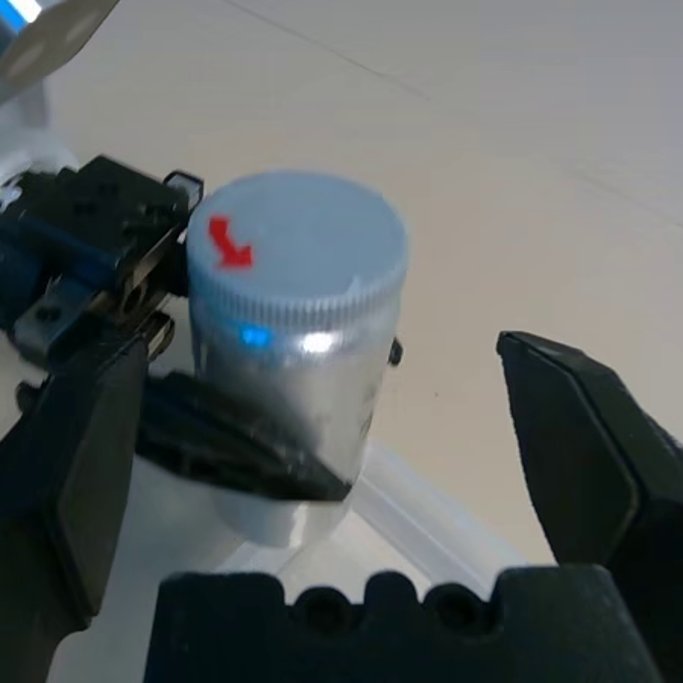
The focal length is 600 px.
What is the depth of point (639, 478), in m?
0.08
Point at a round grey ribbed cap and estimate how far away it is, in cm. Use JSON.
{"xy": [290, 249], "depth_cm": 14.4}
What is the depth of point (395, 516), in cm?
26.7
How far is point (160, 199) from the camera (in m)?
0.18
